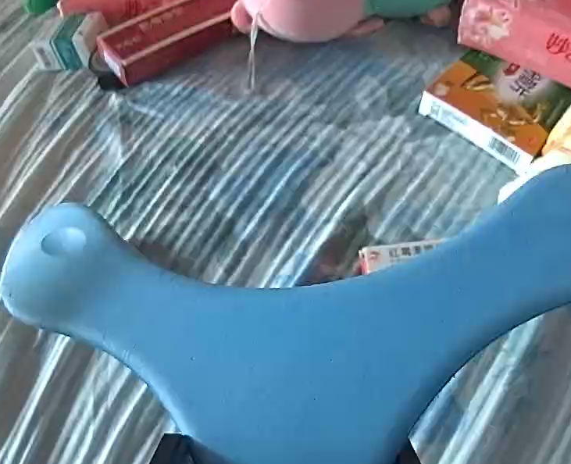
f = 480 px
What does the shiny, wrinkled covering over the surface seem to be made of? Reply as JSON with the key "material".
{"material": "plastic"}
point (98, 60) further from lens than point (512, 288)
yes
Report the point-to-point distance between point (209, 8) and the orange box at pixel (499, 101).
around 0.237 m
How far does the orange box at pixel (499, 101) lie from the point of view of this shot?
around 0.304 m
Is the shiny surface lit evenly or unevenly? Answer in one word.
Unevenly
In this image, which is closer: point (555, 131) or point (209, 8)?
point (555, 131)
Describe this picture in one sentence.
A blue gripper is held over a surface with a shiny, wrinkled covering, with several small boxes and packages and a pink and green object around the far edge.
